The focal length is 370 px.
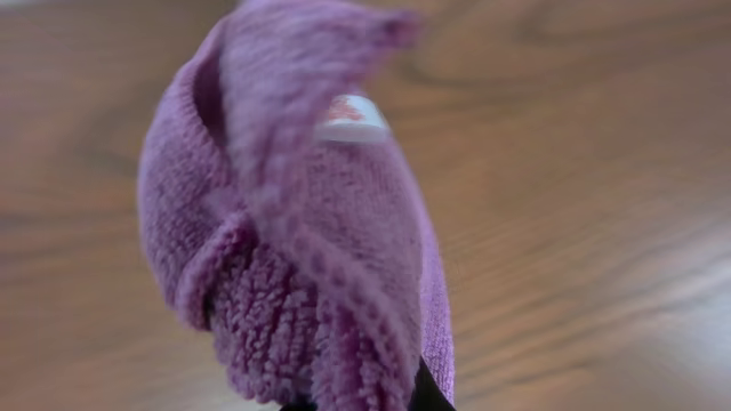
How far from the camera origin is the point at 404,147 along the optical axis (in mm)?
249

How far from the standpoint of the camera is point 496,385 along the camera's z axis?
243 millimetres

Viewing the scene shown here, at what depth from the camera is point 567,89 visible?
0.283 meters

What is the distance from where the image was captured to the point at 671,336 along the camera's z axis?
27.6 centimetres

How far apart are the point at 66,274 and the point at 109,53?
5.12 inches

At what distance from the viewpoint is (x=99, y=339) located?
20.0 cm

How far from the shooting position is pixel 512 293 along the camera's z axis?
253 mm

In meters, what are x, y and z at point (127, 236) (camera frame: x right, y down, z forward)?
(-0.137, 0.017, 0.209)

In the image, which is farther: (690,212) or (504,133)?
(690,212)

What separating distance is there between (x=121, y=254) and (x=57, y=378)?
70 mm

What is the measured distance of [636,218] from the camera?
28.2 cm

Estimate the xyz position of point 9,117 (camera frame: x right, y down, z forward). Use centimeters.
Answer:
(-19.9, -4.9, 20.4)

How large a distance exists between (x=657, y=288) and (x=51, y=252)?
1.318ft

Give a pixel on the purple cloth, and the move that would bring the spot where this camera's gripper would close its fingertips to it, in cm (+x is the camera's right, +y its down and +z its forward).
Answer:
(308, 284), offset (-1.2, -1.7, -1.6)

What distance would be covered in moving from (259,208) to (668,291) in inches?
12.92

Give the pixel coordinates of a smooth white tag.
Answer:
(351, 114)

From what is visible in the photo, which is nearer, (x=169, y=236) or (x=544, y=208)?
(x=169, y=236)

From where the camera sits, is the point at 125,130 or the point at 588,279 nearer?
the point at 125,130

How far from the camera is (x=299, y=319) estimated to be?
7.7 cm
